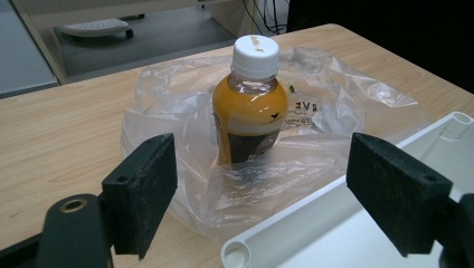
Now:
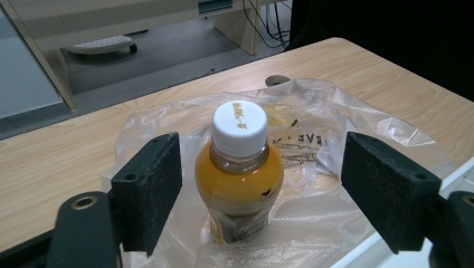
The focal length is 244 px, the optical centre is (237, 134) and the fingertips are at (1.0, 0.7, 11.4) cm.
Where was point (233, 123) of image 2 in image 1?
[252, 48]
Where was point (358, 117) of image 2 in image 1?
[351, 84]
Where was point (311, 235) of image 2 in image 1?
[310, 157]
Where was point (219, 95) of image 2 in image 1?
[227, 58]
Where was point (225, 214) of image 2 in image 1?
[237, 136]
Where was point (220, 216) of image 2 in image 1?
[232, 139]
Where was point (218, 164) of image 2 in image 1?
[235, 89]
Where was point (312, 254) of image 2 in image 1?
[310, 171]
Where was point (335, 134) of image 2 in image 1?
[330, 101]
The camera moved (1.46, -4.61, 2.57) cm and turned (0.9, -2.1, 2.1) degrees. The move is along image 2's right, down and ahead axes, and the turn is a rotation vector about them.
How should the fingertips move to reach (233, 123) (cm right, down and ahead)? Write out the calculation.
Match in image 1: (252, 48)
Lens distortion: small
With the camera's turn undone = (252, 48) rotated by (-0.9, 2.1, -2.1) degrees = (258, 51)
Parallax in y = 51 - 123 = -72 px
Pixels from centre = 51 - 134 = -83 px
Depth = (focal length * move down - pixels from centre * move ahead) / parallax = (244 * (-4.61) - (-83) * 2.57) / (-72) = (-1124.84 - (-213.31)) / (-72) = -911.53 / (-72) = 12.7 cm
Right of the camera = (x - centre x) * depth / focal length = (233 - 237) * 12.7 / 244 = -0.2 cm
Down from the camera = (y - centre y) * depth / focal length = (123 - 134) * 12.7 / 244 = -0.6 cm
From the fingertips = (right, down, depth) - fingertips = (-0.2, -0.6, 12.7) - (1.0, 0.7, 11.4) = (-1.2, -1.3, 1.3) cm
Is that point where the fingertips would close? no
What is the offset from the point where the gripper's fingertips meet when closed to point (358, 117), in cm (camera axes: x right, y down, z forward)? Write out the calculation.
Match in image 1: (351, 84)
Lens distortion: small
With the camera's turn undone = (351, 84) rotated by (-0.9, 2.1, -2.1) degrees = (360, 83)
Parallax in y = 83 - 117 = -34 px
Pixels from centre = 83 - 134 = -51 px
Depth = (focal length * move down - pixels from centre * move ahead) / parallax = (244 * (-4.61) - (-51) * 2.57) / (-34) = (-1124.84 - (-131.07)) / (-34) = -993.77 / (-34) = 29.2 cm
Right of the camera = (x - centre x) * depth / focal length = (358 - 237) * 29.2 / 244 = 14.5 cm
Down from the camera = (y - centre y) * depth / focal length = (117 - 134) * 29.2 / 244 = -2.0 cm
From the fingertips = (right, down, depth) - fingertips = (14.5, -2.0, 29.2) - (1.0, 0.7, 11.4) = (13.5, -2.7, 17.8) cm
Is that point where the fingertips would close? no
